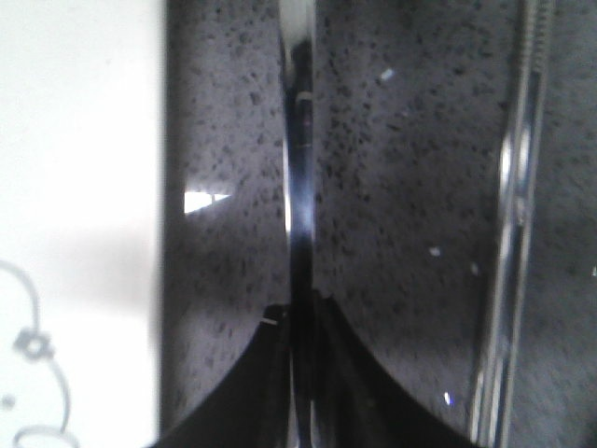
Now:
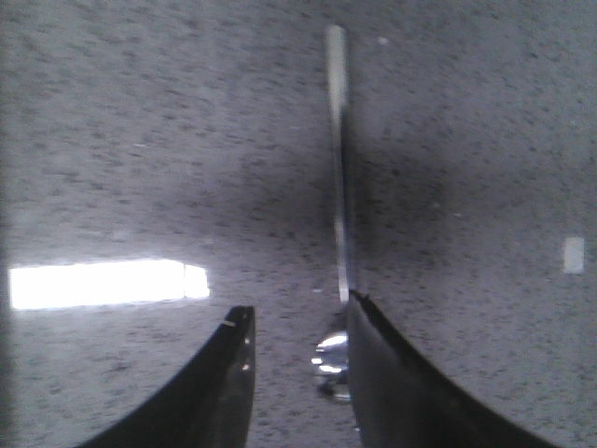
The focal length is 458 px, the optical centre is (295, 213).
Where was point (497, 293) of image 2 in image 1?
out of view
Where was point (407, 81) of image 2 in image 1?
out of view
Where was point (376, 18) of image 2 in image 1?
out of view
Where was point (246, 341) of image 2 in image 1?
on the gripper
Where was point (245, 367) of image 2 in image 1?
on the gripper
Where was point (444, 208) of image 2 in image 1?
out of view
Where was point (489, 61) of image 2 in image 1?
out of view
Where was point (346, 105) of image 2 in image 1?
out of view
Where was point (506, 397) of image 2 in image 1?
out of view
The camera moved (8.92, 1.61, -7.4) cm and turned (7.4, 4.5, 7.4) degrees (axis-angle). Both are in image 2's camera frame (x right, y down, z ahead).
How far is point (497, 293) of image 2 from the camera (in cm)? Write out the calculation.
Match in image 1: out of view, so can't triangulate
Depth by eye ≈ 23.9 cm
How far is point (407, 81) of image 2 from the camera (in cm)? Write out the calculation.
Match in image 1: out of view, so can't triangulate
Depth by eye ≈ 22.3 cm
